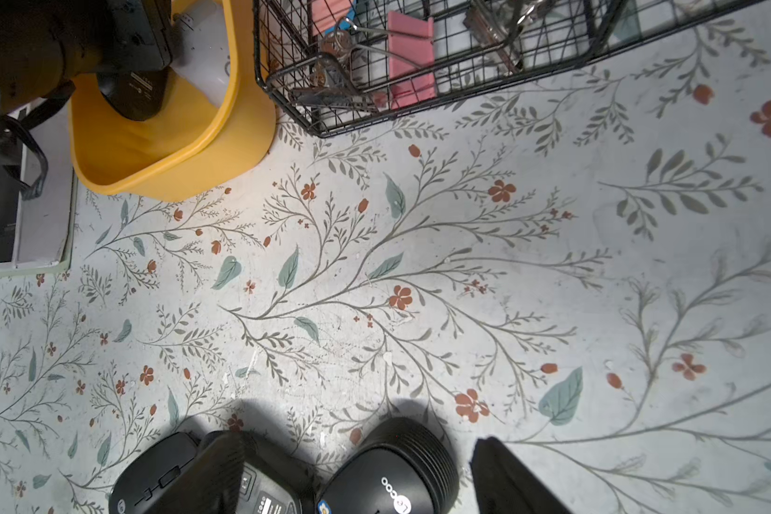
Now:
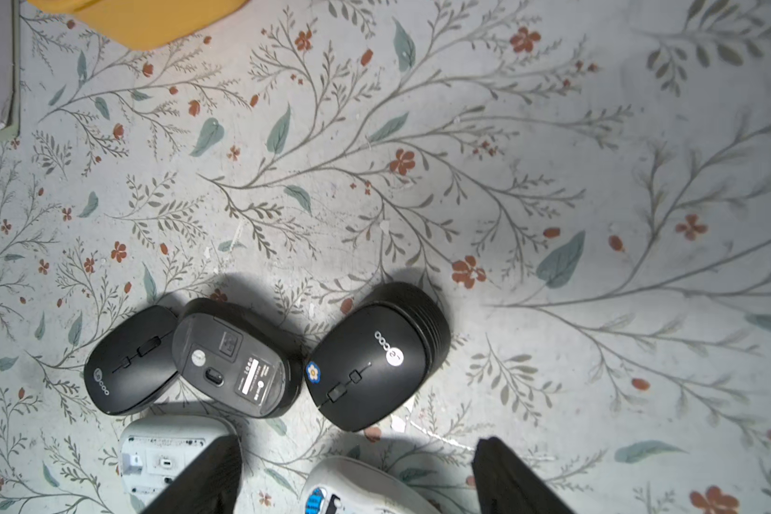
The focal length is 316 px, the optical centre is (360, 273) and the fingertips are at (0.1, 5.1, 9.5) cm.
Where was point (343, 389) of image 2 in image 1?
out of view
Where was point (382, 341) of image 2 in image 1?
[389, 488]
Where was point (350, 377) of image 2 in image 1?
out of view
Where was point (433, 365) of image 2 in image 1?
[442, 510]
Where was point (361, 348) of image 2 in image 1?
[369, 493]
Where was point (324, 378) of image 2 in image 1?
out of view
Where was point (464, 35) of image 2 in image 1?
[447, 187]
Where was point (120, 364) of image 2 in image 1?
[142, 496]
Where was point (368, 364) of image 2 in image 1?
[377, 511]
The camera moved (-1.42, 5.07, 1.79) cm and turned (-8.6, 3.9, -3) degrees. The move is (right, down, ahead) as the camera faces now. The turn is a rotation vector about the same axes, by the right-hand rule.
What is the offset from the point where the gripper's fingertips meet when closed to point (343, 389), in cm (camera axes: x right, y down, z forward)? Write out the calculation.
Match in image 1: out of view, so can't triangulate
Estimated depth ≈ 19.2 cm
Right of the camera ≈ -1.0 cm
Down from the camera ≈ 6.6 cm
Offset = (right, down, depth) - fingertips = (-1.0, 6.6, 19.2) - (0.1, 5.1, 9.5) = (-1.1, 1.5, 9.7) cm
Between the fingers? no
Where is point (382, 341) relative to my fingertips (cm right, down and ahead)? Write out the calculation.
Match in image 1: (389, 488)
Lens distortion: small, but non-square pixels can throw off triangulation
Estimated depth ≈ 17.9 cm
Right of the camera ≈ 1.3 cm
Down from the camera ≈ 3.6 cm
Offset = (right, down, depth) - fingertips = (1.3, 3.6, 17.9) - (0.1, 5.1, 9.5) = (1.2, -1.5, 8.4) cm
Between the fingers? no
